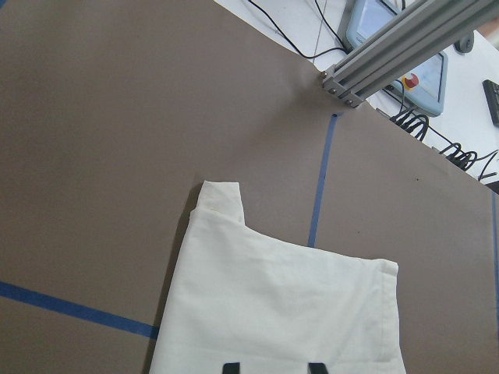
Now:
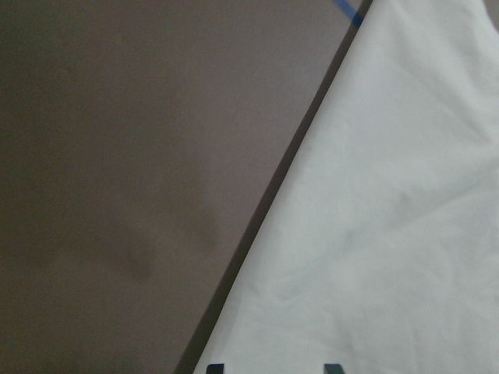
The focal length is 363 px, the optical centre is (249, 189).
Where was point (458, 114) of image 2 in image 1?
out of view
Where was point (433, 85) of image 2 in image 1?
out of view
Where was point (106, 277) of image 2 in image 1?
out of view
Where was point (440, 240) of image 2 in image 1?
out of view
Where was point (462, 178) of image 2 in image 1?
out of view
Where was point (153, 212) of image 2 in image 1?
out of view
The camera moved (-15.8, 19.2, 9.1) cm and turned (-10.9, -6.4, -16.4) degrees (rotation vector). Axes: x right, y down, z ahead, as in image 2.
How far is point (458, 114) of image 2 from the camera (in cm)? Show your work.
Same point in image 1: out of view, so can't triangulate
Depth ~ 29.7 cm
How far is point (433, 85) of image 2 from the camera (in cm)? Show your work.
Same point in image 1: out of view, so can't triangulate
Depth ~ 28.3 cm
